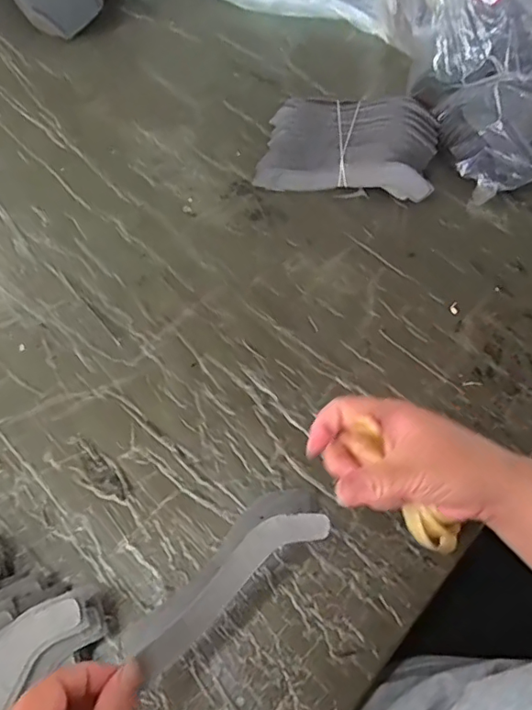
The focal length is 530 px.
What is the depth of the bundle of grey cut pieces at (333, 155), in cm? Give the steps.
Edge pixels: (269, 138), (436, 151)
Actual span ≈ 18.3 cm
Span in pixels = √((436 − 269)² + (151 − 138)²) = 168 px
Depth = focal length × actual span ÷ span in pixels = 530 × 18.3 ÷ 168 = 57.7 cm
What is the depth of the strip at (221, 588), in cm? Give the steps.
Edge pixels: (138, 663), (319, 514)
Actual span ≈ 14.2 cm
Span in pixels = √((319 − 138)² + (663 − 514)²) = 234 px
Depth = focal length × actual span ÷ span in pixels = 530 × 14.2 ÷ 234 = 32.2 cm
